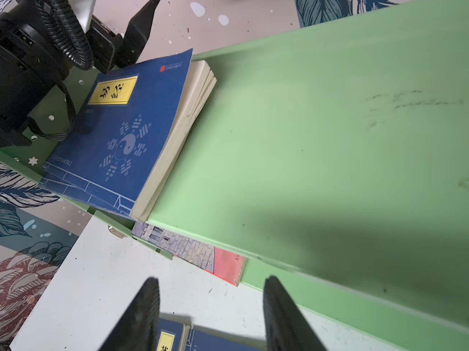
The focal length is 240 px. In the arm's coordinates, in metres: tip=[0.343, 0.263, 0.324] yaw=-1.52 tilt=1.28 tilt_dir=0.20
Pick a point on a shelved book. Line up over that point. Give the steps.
Shelved book: pixel (110, 167)
Spot straight below the gripper: (241, 308)
Offset right in the picture ≈ -0.099 m
Offset up in the picture ≈ 0.105 m
Picture right, in the arm's axes = (cos(yaw), sin(yaw)) = (cos(-1.52), sin(-1.52)) = (0.051, -0.999)
Picture up, in the arm's axes = (-sin(yaw), cos(yaw)) = (0.999, 0.051)
Move = offset right × picture right + offset up × picture up = -0.099 × (0.051, -0.999) + 0.105 × (0.999, 0.051) = (0.100, 0.104) m
Goal = tip + move = (0.343, 0.263) + (0.100, 0.104) = (0.443, 0.367) m
Distance to move = √(0.100² + 0.104²) = 0.144 m
Lined up to begin with (within 0.02 m)? 0.144 ≥ 0.02, so no
